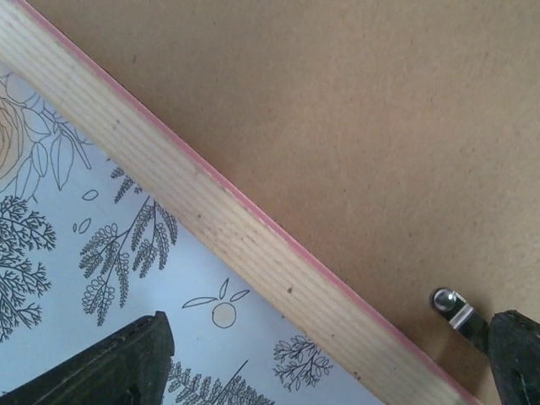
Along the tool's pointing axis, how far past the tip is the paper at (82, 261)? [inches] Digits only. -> 1.0
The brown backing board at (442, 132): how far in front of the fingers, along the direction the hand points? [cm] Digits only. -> 3.3
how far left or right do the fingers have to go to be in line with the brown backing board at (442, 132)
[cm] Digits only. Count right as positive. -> 3.3
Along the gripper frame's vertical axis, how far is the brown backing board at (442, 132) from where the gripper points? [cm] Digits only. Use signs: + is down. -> -4.5
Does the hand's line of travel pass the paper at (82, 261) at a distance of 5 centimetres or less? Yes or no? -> no
